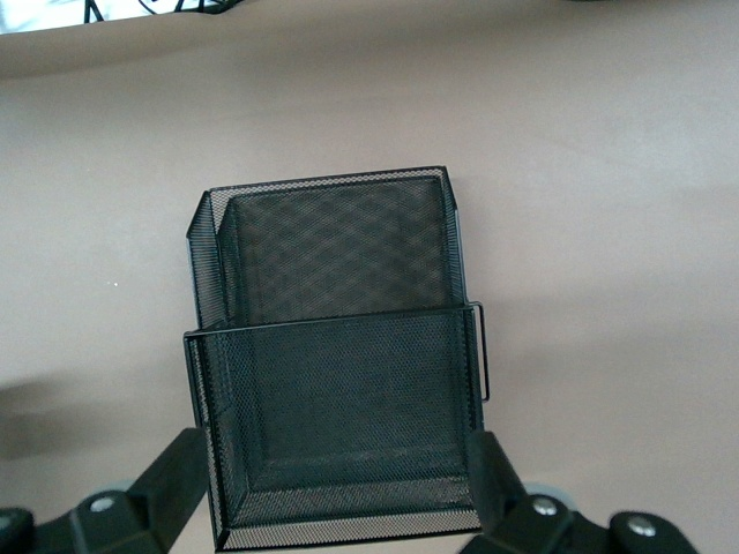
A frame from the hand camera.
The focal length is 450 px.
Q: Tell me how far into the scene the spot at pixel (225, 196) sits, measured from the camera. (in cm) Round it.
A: Approx. 51 cm.
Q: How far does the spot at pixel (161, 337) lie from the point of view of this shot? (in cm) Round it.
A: Approx. 54 cm.
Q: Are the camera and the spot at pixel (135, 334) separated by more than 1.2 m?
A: No.
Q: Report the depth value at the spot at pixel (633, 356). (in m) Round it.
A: Approx. 0.53 m.
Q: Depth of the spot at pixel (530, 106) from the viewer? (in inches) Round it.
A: Approx. 20 in.
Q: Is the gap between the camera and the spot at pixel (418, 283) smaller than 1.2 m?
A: Yes.
